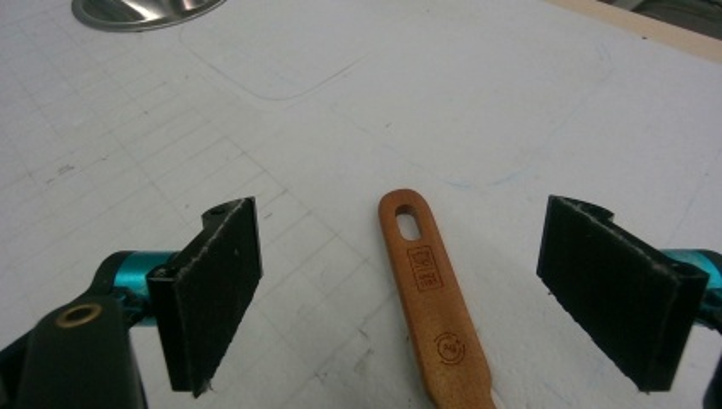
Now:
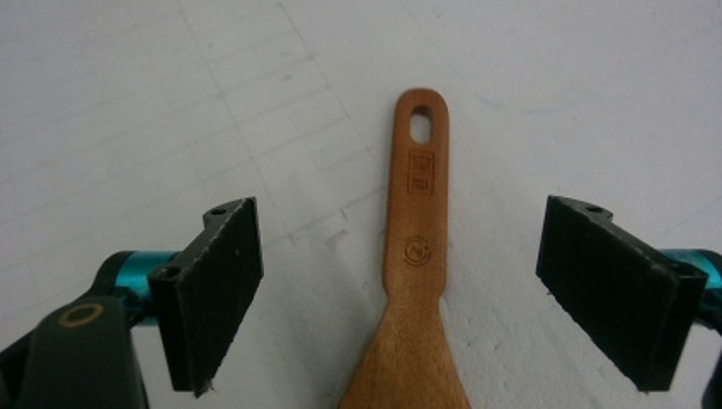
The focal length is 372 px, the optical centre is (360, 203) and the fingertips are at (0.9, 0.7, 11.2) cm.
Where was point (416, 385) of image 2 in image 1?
out of view
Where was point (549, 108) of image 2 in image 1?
[512, 174]
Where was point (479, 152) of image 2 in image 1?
[468, 232]
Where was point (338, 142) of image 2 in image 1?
[334, 262]
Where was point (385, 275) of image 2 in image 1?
[428, 384]
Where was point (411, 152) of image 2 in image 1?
[408, 251]
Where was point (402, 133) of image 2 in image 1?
[394, 236]
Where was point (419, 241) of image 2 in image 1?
[448, 336]
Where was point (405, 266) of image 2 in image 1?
[444, 368]
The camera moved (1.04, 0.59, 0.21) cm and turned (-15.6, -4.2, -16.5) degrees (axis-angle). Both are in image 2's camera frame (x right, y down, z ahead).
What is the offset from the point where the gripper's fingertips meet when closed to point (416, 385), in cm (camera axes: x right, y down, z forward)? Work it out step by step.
In image 1: out of view, so can't triangulate
Estimated depth ≈ 12.7 cm
Right of the camera = (x - centre x) · depth / focal length = (416 - 360) · 12.7 / 372 = 1.9 cm
Down from the camera = (y - centre y) · depth / focal length = (385 - 203) · 12.7 / 372 = 6.2 cm
From the fingertips = (right, down, depth) - fingertips = (1.9, 6.2, 12.7) - (0.9, 0.7, 11.2) = (1.0, 5.5, 1.5) cm
Would closing now pinch that exact spot? no
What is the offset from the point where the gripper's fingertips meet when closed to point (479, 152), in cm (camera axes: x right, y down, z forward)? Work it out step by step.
In image 1: (468, 232)
Lens distortion: small
Corrected for the turn = (468, 232) rotated by (15.6, 4.2, 16.5) degrees = (500, 165)
Shift in x = 500 - 479 = 21 px
Pixels from centre = 500 - 360 = 140 px
Depth = (focal length · move right - pixels from centre · move ahead) / shift = (372 · 1.04 - 140 · 0.21) / 21 = (386.88 - 29.4) / 21 = 357.48 / 21 = 17.0 cm
Right of the camera = (x - centre x) · depth / focal length = (479 - 360) · 17.0 / 372 = 5.4 cm
Down from the camera = (y - centre y) · depth / focal length = (152 - 203) · 17.0 / 372 = -2.3 cm
From the fingertips = (right, down, depth) - fingertips = (5.4, -2.3, 17.0) - (0.9, 0.7, 11.2) = (4.5, -3.0, 5.8) cm
Would closing now pinch that exact spot? no
